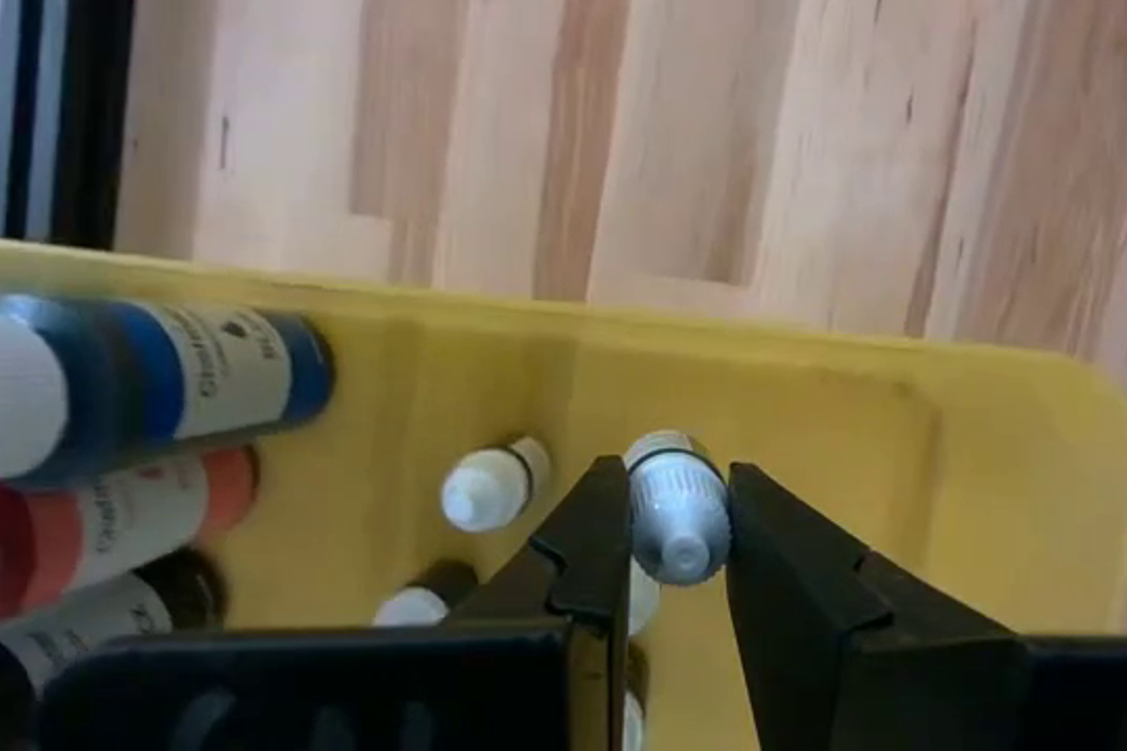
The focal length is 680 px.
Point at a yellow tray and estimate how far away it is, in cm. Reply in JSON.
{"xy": [958, 449], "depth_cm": 17.8}
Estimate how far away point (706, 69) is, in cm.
17.8
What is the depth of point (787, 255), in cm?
17.9
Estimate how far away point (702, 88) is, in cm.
17.8
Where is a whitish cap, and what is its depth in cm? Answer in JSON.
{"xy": [13, 382], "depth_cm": 10.1}
